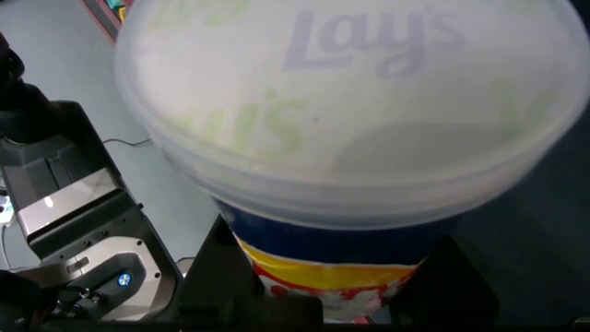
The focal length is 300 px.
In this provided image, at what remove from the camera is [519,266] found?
0.737 feet

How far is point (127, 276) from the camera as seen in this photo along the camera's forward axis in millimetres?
426

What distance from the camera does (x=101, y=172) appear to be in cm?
49.6

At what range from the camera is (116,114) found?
60.70 inches

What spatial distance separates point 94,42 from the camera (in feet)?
5.925

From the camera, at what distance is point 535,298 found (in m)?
0.213

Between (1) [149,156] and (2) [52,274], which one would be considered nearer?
(2) [52,274]

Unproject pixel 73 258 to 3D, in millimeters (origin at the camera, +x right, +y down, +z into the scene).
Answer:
(-320, 133, 440)

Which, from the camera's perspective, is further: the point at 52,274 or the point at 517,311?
the point at 52,274

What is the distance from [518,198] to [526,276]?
0.065 meters

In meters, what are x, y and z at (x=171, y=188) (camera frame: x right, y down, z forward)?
(-0.541, 0.095, 1.351)

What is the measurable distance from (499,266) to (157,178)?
1392mm

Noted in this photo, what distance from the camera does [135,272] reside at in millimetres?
428

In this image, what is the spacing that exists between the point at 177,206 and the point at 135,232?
0.890m

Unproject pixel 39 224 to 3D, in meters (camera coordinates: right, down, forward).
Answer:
(-0.377, 0.085, 0.449)

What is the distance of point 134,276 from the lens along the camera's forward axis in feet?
1.396

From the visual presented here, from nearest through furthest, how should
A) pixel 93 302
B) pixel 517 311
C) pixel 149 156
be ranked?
pixel 517 311 < pixel 93 302 < pixel 149 156

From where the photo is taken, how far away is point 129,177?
1.401 meters

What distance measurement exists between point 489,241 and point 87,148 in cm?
58.9

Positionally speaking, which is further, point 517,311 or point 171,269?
point 171,269

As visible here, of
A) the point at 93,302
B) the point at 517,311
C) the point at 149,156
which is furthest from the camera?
the point at 149,156

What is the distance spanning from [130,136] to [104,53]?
2.185ft

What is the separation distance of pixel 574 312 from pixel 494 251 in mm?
57
